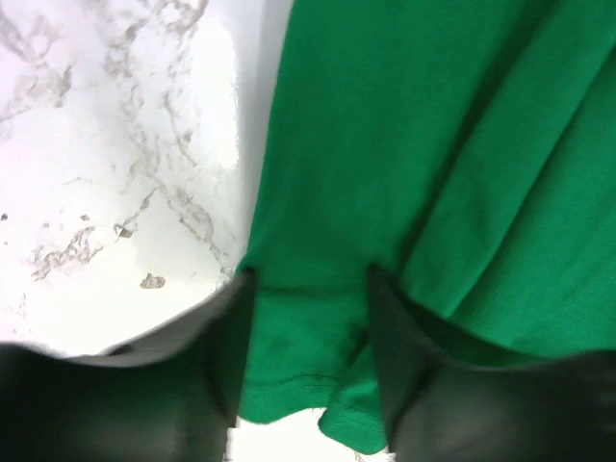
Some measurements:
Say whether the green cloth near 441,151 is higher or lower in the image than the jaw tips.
higher
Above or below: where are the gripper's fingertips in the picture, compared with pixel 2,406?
above
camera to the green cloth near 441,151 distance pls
approx. 119 millimeters
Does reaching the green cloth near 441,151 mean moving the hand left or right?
right
